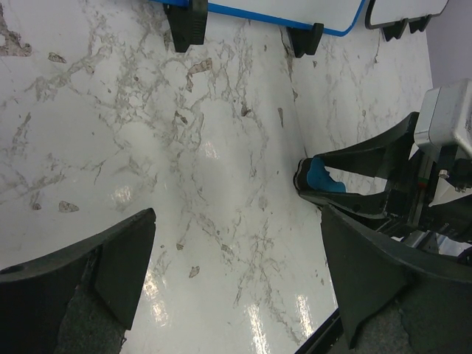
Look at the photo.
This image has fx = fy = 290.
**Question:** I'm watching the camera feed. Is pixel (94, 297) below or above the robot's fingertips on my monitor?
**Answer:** Below

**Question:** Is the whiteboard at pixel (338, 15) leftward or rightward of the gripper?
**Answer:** Right

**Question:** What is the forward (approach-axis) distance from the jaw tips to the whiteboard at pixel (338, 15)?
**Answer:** Approximately 261 mm

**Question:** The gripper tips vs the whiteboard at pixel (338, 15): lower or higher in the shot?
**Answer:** Lower

